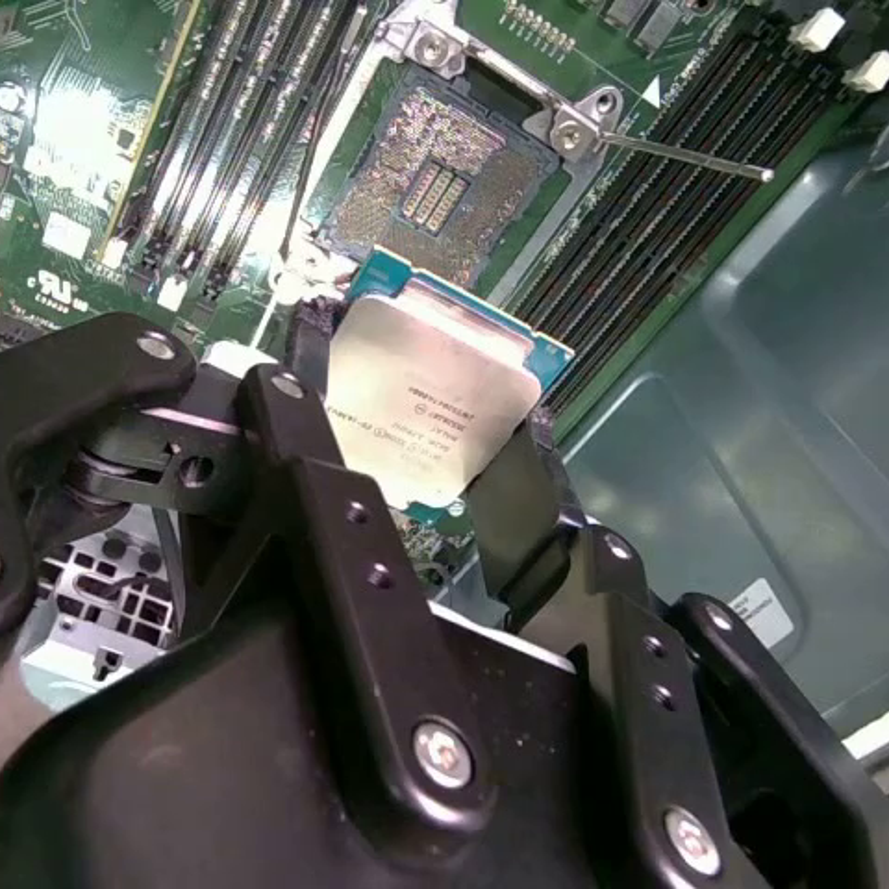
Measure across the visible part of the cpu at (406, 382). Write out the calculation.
Physical size ~ 4.2 cm
Endpoints: (330, 340), (507, 439)
Apparent size = sqrt((507 - 330)**2 + (439 - 340)**2) = 203 px
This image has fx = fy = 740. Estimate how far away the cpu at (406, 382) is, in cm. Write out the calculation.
Distance = focal length * physical size / apparent size = 740 * 4.2 / 203 = 15.3 cm
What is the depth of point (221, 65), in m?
0.201
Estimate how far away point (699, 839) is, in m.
0.068
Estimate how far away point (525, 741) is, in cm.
7.9
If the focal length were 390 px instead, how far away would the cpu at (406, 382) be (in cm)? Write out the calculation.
Distance = focal length * physical size / apparent size = 390 * 4.2 / 203 = 8.1 cm
